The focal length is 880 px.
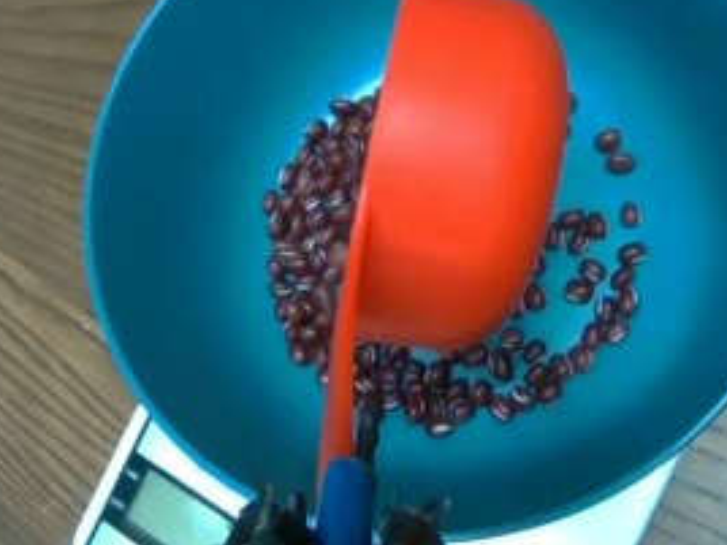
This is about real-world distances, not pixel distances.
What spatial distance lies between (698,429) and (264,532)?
0.111 metres

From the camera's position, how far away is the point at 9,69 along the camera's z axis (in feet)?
1.223

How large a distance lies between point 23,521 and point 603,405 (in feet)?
0.684

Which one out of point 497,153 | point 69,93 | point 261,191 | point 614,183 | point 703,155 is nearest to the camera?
point 497,153

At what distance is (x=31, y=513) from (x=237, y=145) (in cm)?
15.5

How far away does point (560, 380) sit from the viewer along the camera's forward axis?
23.7cm

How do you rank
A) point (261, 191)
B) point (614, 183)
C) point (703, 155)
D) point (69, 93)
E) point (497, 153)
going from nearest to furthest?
point (497, 153) < point (703, 155) < point (614, 183) < point (261, 191) < point (69, 93)

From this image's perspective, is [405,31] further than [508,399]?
No

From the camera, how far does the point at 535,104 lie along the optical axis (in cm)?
13.4

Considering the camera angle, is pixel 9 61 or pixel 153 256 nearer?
pixel 153 256

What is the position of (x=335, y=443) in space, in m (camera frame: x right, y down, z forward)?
(-0.003, 0.019, 0.098)

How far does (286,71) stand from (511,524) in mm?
152

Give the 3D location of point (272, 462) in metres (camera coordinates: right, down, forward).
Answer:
(-0.021, 0.045, 0.211)

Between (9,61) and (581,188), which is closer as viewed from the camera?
(581,188)

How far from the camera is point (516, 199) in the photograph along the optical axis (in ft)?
0.431

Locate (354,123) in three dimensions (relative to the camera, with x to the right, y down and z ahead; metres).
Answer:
(-0.003, -0.046, 0.271)

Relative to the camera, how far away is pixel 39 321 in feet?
1.097

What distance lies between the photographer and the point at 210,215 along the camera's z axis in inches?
10.12

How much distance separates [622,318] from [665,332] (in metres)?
0.013

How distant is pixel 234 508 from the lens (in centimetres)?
27.3

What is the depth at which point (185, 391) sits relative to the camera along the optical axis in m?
0.214

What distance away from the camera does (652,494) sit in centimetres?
24.1

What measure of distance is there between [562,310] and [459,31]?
122 mm
